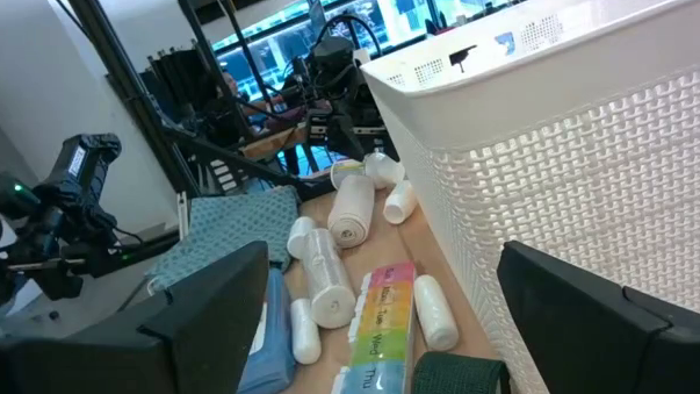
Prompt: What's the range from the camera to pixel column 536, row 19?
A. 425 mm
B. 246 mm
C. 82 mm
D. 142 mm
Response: A

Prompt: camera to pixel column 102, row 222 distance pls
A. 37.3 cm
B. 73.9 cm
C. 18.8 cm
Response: B

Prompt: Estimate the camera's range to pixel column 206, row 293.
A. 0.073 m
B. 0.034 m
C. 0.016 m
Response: A

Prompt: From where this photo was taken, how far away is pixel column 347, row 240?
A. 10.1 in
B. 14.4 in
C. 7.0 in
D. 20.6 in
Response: D

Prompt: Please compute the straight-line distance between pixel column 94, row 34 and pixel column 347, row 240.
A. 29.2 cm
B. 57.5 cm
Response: B

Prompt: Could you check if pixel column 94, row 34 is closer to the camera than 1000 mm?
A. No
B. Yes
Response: B

